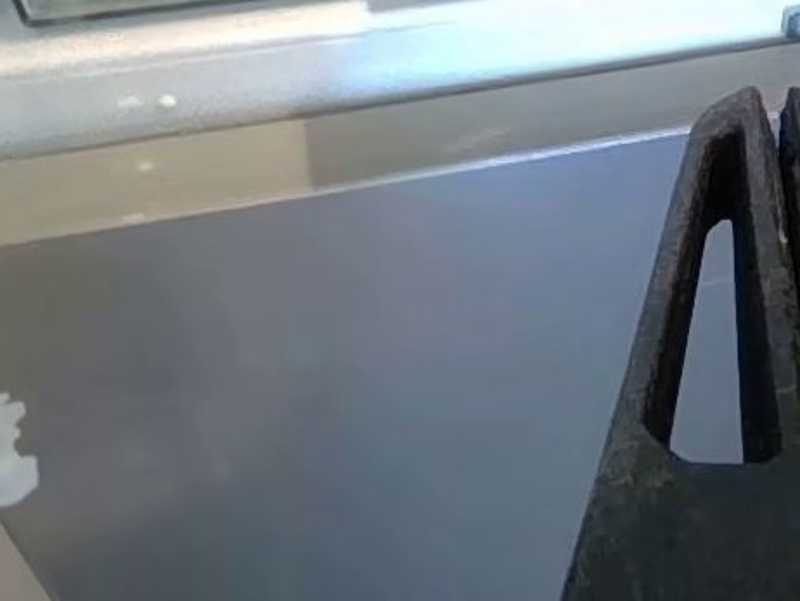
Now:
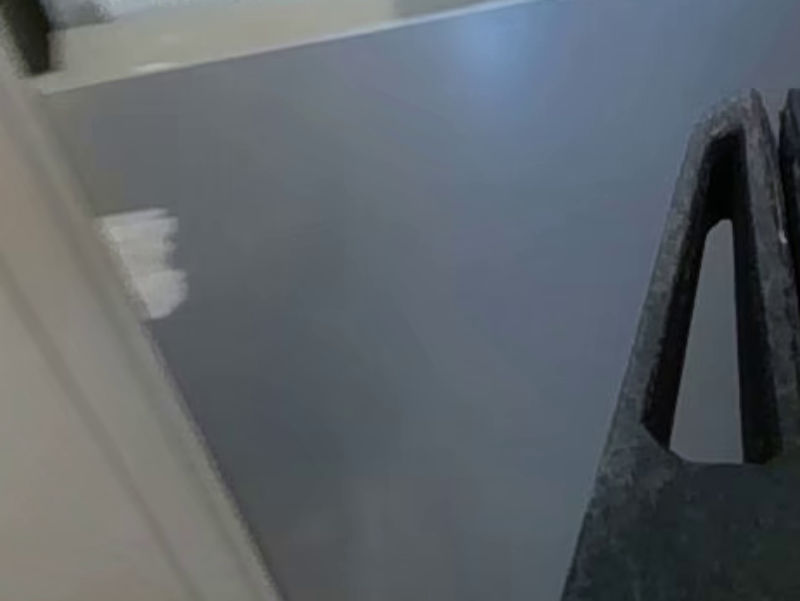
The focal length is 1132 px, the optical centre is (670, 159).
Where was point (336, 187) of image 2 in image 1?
[233, 368]
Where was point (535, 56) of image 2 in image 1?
[485, 226]
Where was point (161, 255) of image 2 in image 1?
[9, 440]
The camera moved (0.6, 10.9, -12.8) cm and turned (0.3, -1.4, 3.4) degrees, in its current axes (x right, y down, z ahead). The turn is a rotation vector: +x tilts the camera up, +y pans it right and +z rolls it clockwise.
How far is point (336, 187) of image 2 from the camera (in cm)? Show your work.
Match in image 1: (233, 368)
Lens distortion: small
With the camera's turn undone = (233, 368) rotated by (-0.3, 1.4, -3.4) degrees = (277, 397)
Disparity in y = 397 - 187 = 210 px
Pixels from centre = 397 - 159 = 238 px
Depth = (focal length · move down - pixels from centre · move ahead) / disparity = (1132 · 10.9 - 238 · (-12.8)) / 210 = (12338.8 - (-3046.4)) / 210 = 15385.2 / 210 = 73.3 cm
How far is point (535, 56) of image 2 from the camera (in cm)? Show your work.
Match in image 1: (485, 226)
Lens distortion: small
With the camera's turn undone = (485, 226) rotated by (-0.3, 1.4, -3.4) degrees = (518, 242)
Disparity in y = 242 - 56 = 186 px
Pixels from centre = 242 - 159 = 83 px
Depth = (focal length · move down - pixels from centre · move ahead) / disparity = (1132 · 10.9 - 83 · (-12.8)) / 186 = (12338.8 - (-1062.4)) / 186 = 13401.2 / 186 = 72.0 cm
